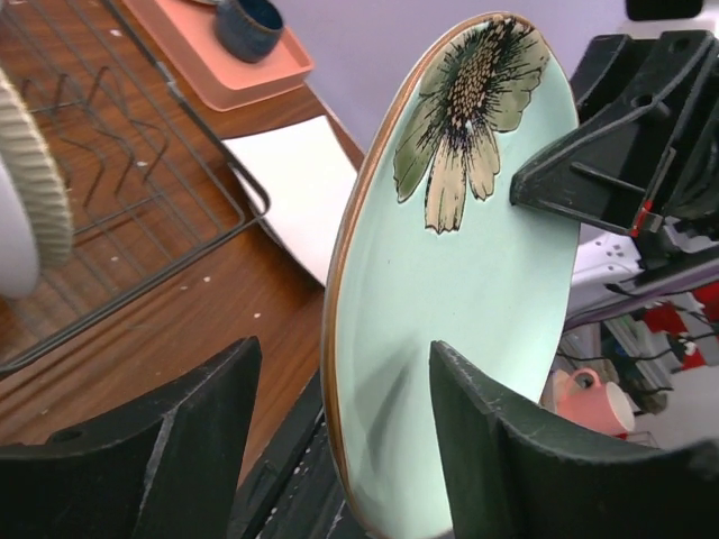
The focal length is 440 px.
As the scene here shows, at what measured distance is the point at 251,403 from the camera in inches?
5.09

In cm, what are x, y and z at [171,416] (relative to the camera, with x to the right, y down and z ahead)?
(-3.6, 2.6, 8.0)

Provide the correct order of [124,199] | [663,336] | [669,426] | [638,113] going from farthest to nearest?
1. [669,426]
2. [663,336]
3. [124,199]
4. [638,113]

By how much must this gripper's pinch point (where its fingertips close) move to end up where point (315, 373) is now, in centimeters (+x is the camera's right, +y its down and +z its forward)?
(-5.0, 8.8, 34.1)

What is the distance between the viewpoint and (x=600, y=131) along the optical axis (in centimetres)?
20.6

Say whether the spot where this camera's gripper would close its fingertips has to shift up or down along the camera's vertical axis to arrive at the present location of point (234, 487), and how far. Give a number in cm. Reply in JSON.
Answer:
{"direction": "down", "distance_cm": 3.2}

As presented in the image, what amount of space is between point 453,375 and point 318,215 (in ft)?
1.553

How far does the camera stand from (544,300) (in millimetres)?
233

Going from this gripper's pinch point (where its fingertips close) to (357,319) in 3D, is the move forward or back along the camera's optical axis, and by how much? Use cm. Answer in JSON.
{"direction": "back", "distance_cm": 2.5}

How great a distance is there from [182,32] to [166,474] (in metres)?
0.582

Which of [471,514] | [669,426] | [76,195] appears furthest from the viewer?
[669,426]

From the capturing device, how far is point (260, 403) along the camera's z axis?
429mm

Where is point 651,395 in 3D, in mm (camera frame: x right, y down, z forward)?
(855, 369, 1303)

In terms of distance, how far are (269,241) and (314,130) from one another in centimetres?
19.1

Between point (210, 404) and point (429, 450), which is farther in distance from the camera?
point (429, 450)

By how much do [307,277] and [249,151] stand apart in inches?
6.50

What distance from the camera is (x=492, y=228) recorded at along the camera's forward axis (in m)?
0.192

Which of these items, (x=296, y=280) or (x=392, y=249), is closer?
(x=392, y=249)

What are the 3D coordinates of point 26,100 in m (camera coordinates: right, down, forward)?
(-0.310, -0.157, 0.395)

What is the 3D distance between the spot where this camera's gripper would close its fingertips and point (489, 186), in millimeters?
91

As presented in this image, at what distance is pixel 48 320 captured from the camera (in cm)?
33.5

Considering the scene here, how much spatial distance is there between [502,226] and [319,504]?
0.351 m

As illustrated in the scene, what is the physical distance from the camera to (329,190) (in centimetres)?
60.1

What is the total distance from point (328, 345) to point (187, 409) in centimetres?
3.3

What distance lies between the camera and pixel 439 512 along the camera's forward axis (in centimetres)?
15.9

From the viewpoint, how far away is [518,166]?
197mm
